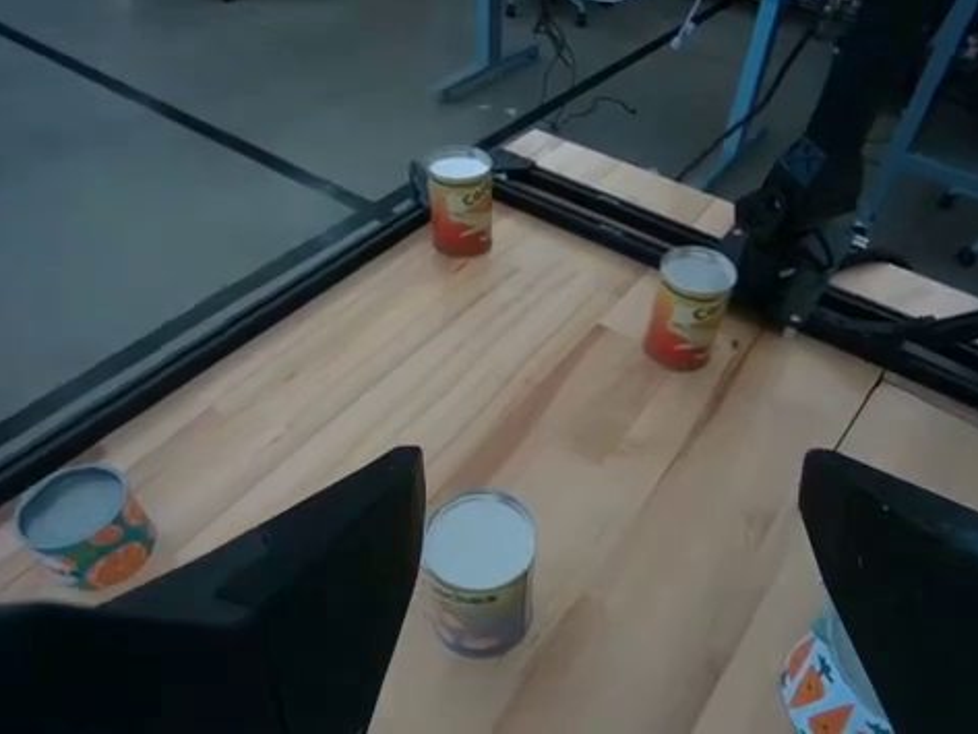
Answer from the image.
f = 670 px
To make 'the orange can at (697, 271) is ___ the camera than the white-topped can at (478, 559)' false, which would you put in the blank, farther from or closer to? closer to
Nudge the carrot-patterned can at (83, 524) a little leftward in the picture: are the orange can at (697, 271) and the carrot-patterned can at (83, 524) then closer together or further apart? further apart
If I tell you to grab whichever is farther right in the image, which do you take, the white-topped can at (478, 559) or the orange can at (697, 271)? the orange can
Seen from the camera, is the motion left or right when the hand shifts sideways from where the white-topped can at (478, 559) is to where the carrot-patterned can at (83, 524) is? left
Counting pixel rows from the top of the image, which of the carrot-patterned can at (83, 524) or the orange can at (697, 271) has the lower row index? the orange can
Discarding the one that sits lower in the picture, which of the orange can at (697, 271) or the carrot-patterned can at (83, 524) is kept? the orange can
